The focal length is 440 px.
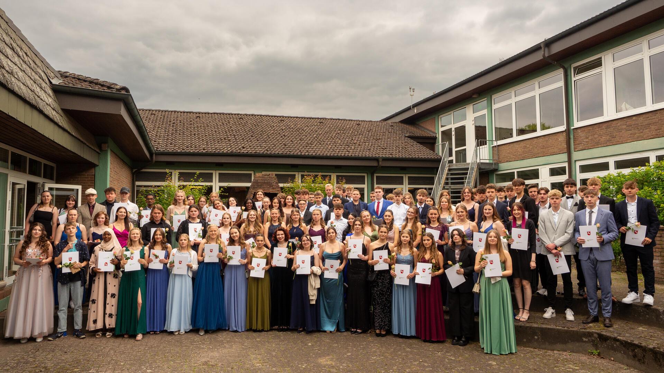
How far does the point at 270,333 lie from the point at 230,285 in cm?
103

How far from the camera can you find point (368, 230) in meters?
7.52

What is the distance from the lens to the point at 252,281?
729cm

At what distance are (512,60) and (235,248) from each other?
43.3ft

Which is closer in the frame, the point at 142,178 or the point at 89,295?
the point at 89,295

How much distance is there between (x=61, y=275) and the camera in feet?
22.1

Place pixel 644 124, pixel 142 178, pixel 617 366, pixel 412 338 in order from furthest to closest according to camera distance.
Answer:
1. pixel 142 178
2. pixel 644 124
3. pixel 412 338
4. pixel 617 366

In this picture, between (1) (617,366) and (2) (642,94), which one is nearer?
(1) (617,366)

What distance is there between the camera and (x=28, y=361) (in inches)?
225

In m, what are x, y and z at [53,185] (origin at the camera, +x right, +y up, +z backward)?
(-6.19, 0.03, -9.77)

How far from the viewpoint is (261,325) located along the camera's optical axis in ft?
23.6

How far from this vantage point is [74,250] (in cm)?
675

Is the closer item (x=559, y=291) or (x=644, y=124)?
(x=559, y=291)

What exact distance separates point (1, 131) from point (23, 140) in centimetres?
76

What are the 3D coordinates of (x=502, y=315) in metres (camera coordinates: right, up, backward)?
(2.37, -1.80, -6.14)

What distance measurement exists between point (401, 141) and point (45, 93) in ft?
55.0

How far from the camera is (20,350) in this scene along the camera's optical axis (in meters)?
6.17

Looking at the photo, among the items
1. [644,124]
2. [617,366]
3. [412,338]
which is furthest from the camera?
[644,124]

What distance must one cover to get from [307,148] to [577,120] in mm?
10488

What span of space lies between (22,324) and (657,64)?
50.2 ft

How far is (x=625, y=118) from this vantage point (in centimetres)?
1263

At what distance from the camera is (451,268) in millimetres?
6566

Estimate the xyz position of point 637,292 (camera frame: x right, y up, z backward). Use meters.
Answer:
(4.58, -1.58, -6.61)
